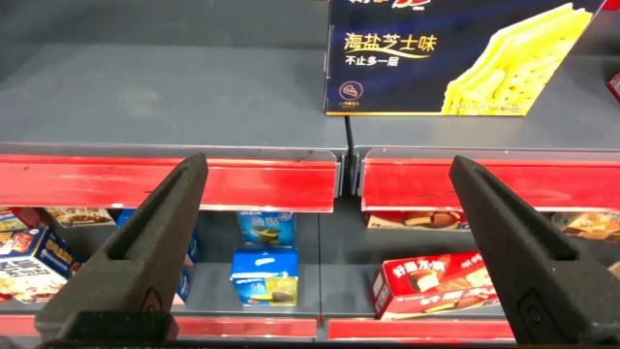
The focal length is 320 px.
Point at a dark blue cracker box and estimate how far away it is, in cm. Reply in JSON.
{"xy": [263, 272], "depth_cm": 45.2}
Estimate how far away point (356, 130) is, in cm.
23.7
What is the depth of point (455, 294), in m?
0.47
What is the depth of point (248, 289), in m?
0.48
